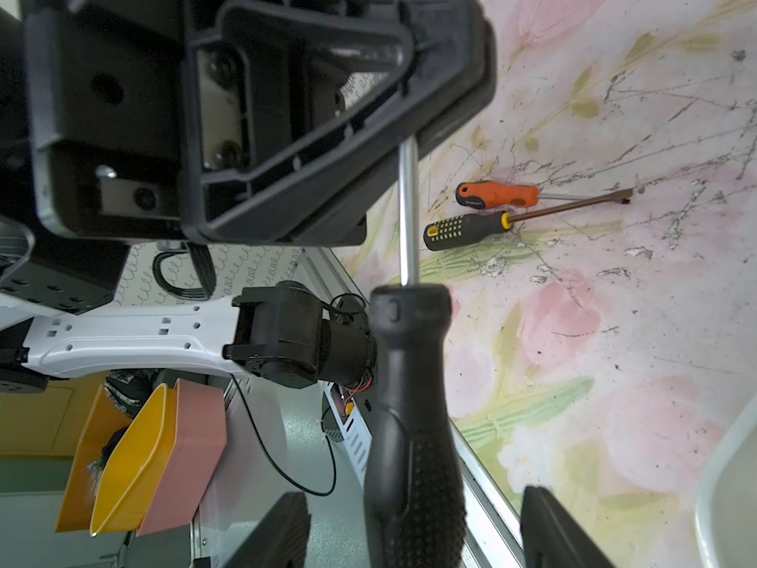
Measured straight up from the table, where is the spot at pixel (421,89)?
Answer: 22.6 centimetres.
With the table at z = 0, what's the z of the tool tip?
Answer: 19.2 centimetres.
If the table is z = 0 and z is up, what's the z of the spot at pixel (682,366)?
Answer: 0.0 centimetres.
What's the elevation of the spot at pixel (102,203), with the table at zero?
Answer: 26.9 centimetres.
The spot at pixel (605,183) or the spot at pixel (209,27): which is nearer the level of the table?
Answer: The spot at pixel (605,183).
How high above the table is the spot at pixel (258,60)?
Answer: 24.9 centimetres.
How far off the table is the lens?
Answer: 26.7 centimetres.
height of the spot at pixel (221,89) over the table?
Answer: 25.4 centimetres.
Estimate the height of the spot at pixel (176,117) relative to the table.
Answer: 26.0 centimetres.
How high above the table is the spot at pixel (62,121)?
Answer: 28.1 centimetres.
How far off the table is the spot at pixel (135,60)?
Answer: 27.2 centimetres.
